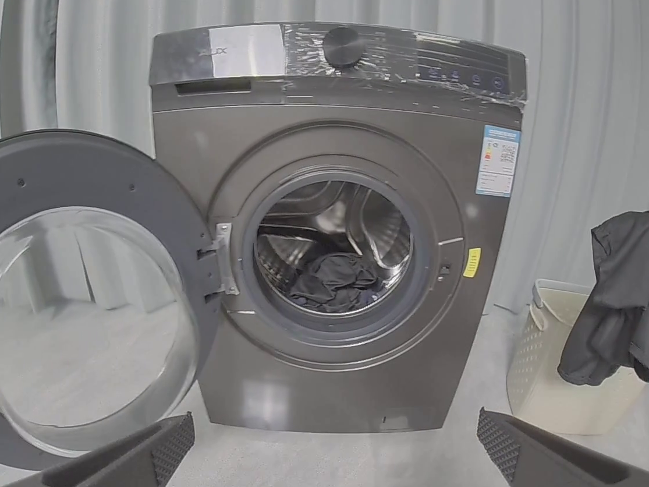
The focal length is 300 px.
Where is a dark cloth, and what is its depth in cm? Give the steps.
Position in the image: (336, 283)
Endpoints: (294, 282), (376, 282)
Size in pixels = 376 - 294 = 82 px
Actual size ≈ 19.3 cm
Depth = focal length × actual size / size in pixels = 300 × 19.3 / 82 = 70.6 cm
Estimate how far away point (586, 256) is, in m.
1.144
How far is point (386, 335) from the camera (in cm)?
56.8
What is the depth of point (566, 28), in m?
0.741
